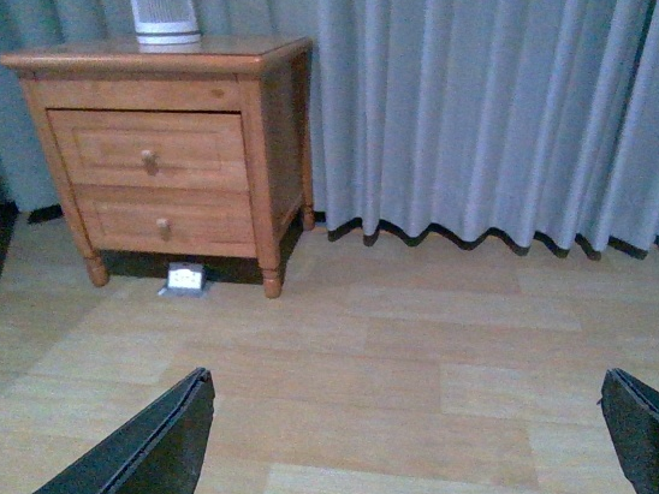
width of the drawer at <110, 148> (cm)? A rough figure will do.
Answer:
14
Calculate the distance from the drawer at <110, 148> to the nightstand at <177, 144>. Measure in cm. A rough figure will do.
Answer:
13
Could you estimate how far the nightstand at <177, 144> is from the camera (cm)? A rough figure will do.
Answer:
88
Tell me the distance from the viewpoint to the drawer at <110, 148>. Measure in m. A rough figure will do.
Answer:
0.89
